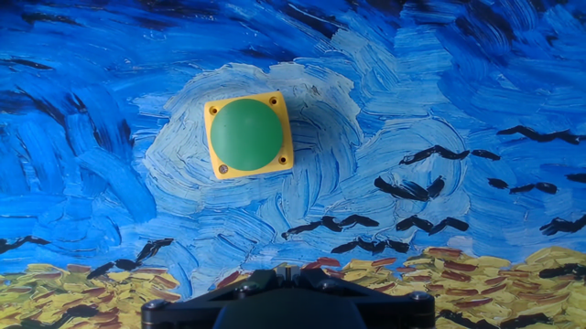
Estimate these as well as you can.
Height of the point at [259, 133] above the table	85 mm
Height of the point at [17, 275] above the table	0 mm
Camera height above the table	427 mm
